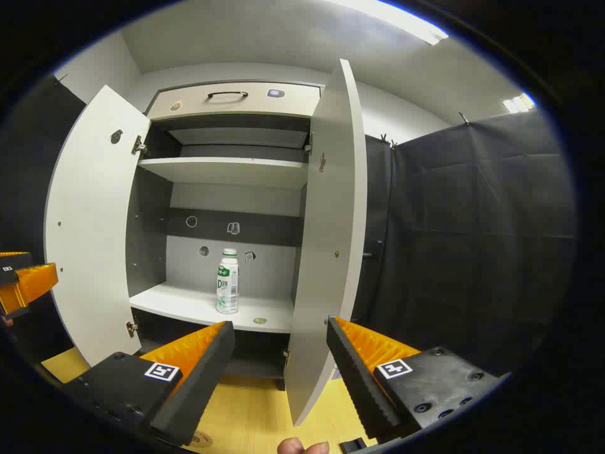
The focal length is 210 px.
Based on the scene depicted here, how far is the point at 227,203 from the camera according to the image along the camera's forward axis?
2.370 ft

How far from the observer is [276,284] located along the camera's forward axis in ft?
2.48

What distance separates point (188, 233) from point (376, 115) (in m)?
2.05

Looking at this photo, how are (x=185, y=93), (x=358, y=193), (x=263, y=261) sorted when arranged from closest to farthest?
1. (x=358, y=193)
2. (x=185, y=93)
3. (x=263, y=261)

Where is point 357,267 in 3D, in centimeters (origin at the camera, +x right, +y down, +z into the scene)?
(5.9, 4.8, 20.6)

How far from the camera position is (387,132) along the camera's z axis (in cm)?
143.7

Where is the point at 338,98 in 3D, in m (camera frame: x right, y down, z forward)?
(0.065, -0.232, 0.261)

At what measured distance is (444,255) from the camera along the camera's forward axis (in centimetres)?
80.5

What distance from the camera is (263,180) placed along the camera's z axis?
2.067ft

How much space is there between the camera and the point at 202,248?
697 millimetres

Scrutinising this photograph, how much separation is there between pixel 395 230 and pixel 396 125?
4.398 ft

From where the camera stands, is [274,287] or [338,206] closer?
[338,206]

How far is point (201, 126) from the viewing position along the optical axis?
50.2cm

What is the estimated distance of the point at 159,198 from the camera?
0.56m

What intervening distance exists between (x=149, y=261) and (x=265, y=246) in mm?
431

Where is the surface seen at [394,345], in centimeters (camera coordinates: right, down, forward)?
(5.6, 7.6, 9.0)

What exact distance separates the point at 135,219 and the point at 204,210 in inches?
11.62

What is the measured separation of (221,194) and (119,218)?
0.41 metres

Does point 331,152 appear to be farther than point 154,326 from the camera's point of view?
No

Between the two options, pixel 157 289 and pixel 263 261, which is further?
pixel 263 261

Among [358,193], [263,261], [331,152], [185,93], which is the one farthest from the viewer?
[263,261]

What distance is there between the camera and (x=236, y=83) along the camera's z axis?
0.45 metres

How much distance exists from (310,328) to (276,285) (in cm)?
46.7
